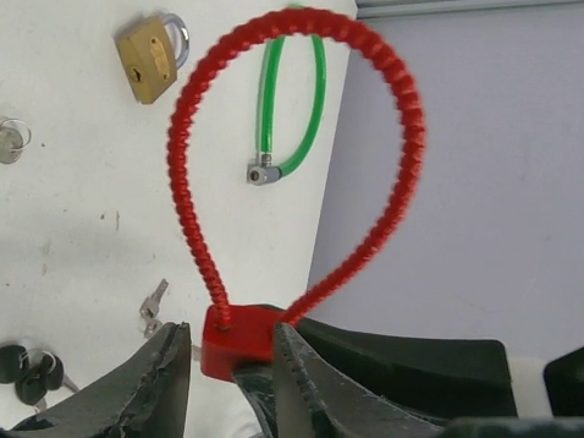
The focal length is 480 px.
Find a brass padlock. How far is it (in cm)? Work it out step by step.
Location: (147, 51)
Edges: (142, 24), (172, 84)
Size in pixels = sqrt((172 - 142)^2 + (84 - 24)^2) = 67 px
Physical size ≈ 4.6 cm
Depth = focal length * physical size / size in pixels = 480 * 4.6 / 67 = 33.0 cm
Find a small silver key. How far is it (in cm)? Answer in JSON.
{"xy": [149, 311], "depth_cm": 40.6}
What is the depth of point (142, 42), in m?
0.33
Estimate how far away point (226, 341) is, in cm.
16.7
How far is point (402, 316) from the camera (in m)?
0.76
